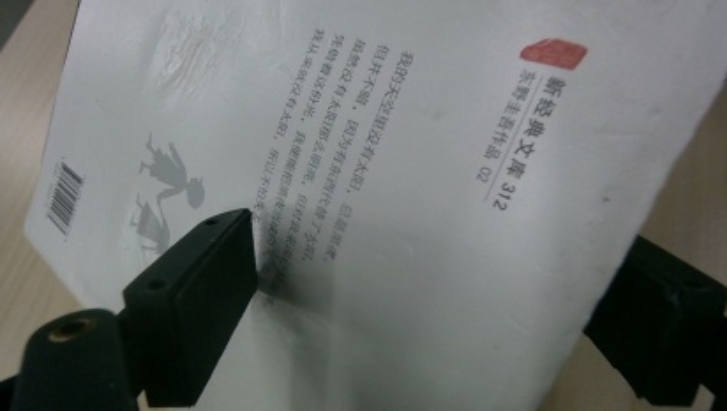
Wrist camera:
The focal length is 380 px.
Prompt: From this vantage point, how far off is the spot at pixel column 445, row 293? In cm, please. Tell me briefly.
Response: Close to 7.3 centimeters.

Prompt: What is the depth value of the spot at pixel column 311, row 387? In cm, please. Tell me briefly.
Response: That's 8.5 centimeters.

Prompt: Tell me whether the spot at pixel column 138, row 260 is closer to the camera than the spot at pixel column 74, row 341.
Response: no

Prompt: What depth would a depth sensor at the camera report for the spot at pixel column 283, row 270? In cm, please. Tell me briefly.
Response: Around 8.9 centimeters.

